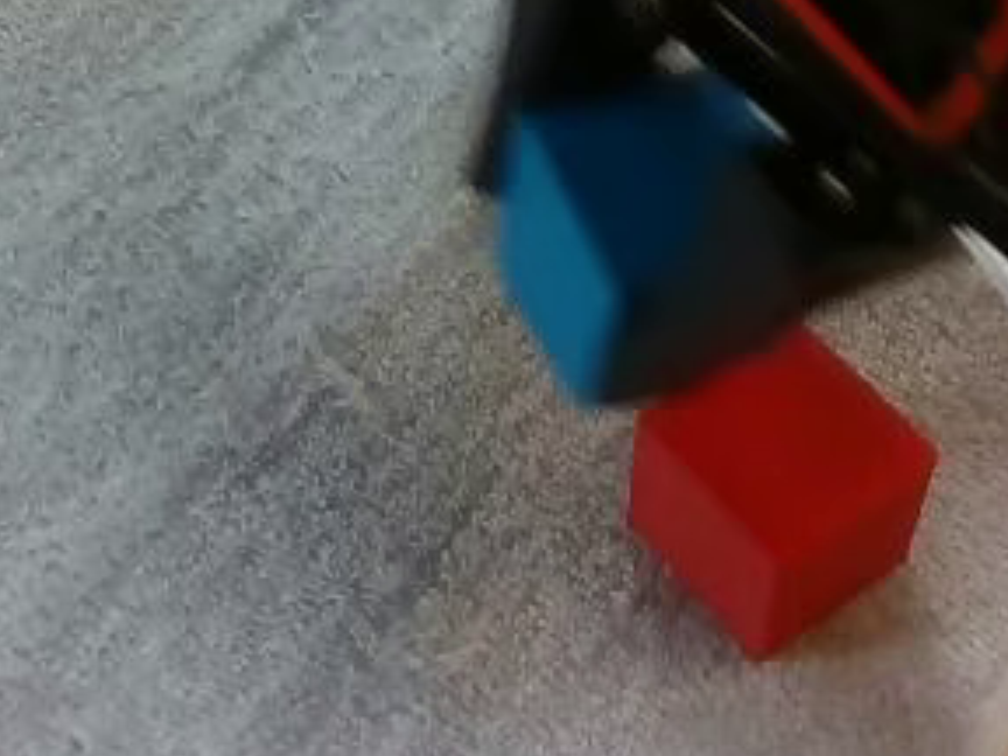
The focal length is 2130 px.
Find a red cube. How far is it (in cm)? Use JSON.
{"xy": [785, 491], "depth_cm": 38.3}
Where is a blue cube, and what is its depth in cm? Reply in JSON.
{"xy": [621, 239], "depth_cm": 33.9}
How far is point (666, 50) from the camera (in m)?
0.342
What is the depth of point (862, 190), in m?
0.302
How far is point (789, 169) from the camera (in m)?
0.309
